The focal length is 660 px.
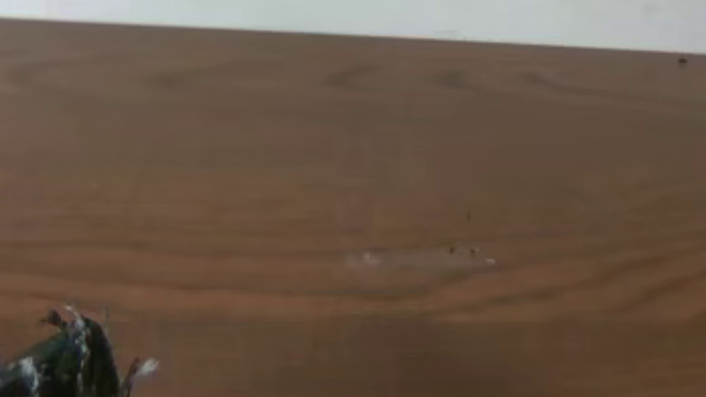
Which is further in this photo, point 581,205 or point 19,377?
point 581,205

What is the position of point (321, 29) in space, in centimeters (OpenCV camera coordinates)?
(-2.7, -15.3, 58.9)

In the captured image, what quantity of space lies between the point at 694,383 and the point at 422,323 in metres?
0.129

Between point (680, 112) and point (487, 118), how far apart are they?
168 millimetres

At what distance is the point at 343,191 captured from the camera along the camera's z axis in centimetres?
41.1

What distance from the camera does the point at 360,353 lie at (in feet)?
1.020

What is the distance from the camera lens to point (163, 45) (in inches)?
22.29

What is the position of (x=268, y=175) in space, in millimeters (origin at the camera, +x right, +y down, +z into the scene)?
(-51, -15, 420)

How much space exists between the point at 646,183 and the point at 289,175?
0.778 ft

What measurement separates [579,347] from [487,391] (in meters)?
0.055

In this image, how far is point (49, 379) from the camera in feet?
0.289

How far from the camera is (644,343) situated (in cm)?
31.7

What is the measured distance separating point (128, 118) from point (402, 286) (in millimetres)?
242

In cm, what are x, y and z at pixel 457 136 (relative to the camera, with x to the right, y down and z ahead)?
(7.6, -4.5, 46.7)

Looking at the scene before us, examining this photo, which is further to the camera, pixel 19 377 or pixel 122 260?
pixel 122 260

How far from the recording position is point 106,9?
58.4 cm

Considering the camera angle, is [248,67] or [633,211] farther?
[248,67]

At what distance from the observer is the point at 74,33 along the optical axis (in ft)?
1.890

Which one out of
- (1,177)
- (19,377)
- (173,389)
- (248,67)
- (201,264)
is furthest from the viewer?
(248,67)

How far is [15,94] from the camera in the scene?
491mm

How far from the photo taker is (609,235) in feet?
1.254

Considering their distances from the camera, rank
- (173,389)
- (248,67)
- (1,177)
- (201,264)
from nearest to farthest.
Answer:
(173,389) < (201,264) < (1,177) < (248,67)

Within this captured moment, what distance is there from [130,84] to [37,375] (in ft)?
1.488
